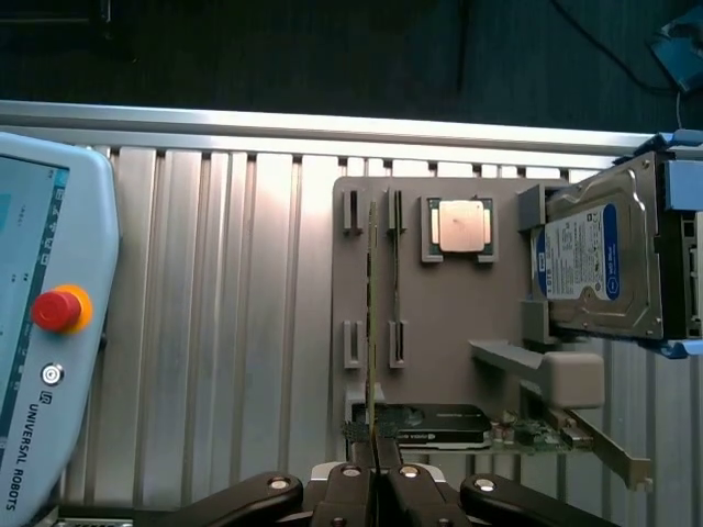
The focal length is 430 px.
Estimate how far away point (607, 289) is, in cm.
26.1
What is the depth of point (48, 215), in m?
0.332
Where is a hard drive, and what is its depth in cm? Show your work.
Location: (613, 255)
Edge pixels: (610, 168), (617, 336)
Size in pixels = √((617 − 610)² + (336 − 168)²) = 168 px
Physical size ≈ 10.1 cm
Depth = focal length × physical size ÷ size in pixels = 430 × 10.1 ÷ 168 = 25.9 cm
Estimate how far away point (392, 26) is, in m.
1.274
